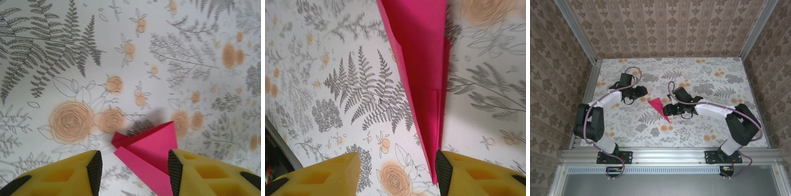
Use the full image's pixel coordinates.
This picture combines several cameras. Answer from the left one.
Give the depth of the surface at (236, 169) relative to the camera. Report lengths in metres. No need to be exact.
Approximately 0.06m
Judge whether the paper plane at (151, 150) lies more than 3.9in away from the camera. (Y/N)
Y
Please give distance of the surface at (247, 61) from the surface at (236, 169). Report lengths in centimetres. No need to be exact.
Approximately 35cm
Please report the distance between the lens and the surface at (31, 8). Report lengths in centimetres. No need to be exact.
Approximately 13cm
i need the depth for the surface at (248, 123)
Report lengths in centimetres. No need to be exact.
Approximately 35cm
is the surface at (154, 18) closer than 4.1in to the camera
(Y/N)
N
